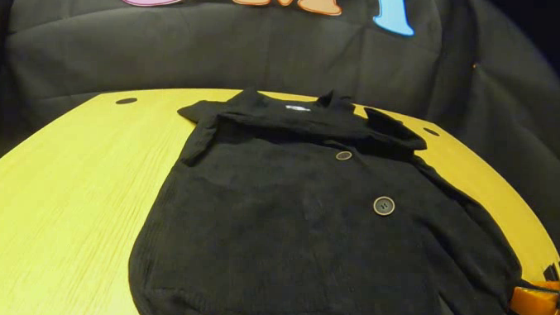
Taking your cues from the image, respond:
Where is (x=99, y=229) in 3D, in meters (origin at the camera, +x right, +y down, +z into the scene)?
(-0.147, 0.063, 0.170)

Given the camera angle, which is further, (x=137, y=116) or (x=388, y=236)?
(x=137, y=116)

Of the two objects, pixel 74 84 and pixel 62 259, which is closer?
pixel 62 259

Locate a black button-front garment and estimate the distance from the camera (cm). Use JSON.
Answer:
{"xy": [302, 246], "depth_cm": 19.7}

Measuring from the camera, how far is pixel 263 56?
0.726 meters

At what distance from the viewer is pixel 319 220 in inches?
9.09

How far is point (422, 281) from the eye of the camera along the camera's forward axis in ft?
0.561

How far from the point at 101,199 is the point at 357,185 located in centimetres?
27.0

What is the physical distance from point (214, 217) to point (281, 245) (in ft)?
0.200

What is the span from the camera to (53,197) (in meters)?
0.194

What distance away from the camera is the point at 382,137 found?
0.374 m

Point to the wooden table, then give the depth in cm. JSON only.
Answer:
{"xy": [37, 229], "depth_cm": 15.1}

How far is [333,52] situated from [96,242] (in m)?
0.799

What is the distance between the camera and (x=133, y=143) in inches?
12.82

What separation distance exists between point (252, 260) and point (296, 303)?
0.049 metres

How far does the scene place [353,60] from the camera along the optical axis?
756mm

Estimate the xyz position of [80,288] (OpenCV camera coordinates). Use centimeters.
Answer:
(-13.0, 9.6, 11.5)

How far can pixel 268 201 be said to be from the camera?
0.790 feet

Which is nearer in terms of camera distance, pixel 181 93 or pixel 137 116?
pixel 137 116
